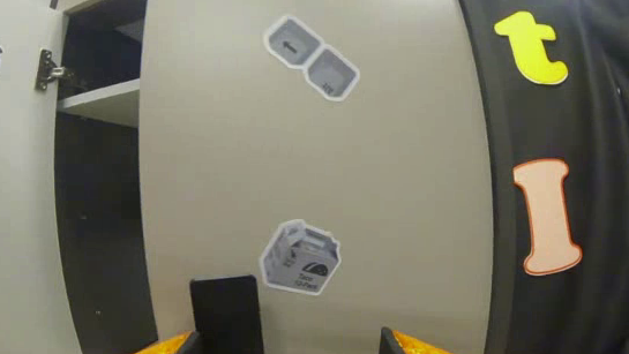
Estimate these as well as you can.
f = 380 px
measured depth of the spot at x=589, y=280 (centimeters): 69.8
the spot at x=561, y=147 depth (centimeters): 77.7
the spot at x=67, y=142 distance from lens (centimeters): 43.1
